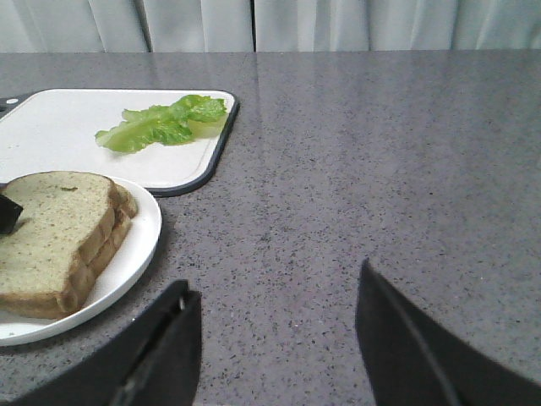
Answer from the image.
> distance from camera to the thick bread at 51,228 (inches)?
About 12.5 in
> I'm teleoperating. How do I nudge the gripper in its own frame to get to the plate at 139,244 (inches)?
Left by 4.3 in / down by 3.5 in / forward by 8.2 in
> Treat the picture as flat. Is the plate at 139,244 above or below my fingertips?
Above
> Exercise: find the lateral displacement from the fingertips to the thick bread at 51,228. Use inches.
Left by 6.6 in
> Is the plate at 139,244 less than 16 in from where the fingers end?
Yes
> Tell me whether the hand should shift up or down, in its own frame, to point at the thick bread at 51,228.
Down
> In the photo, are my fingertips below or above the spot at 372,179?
Below
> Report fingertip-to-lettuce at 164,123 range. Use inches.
About 16.0 in
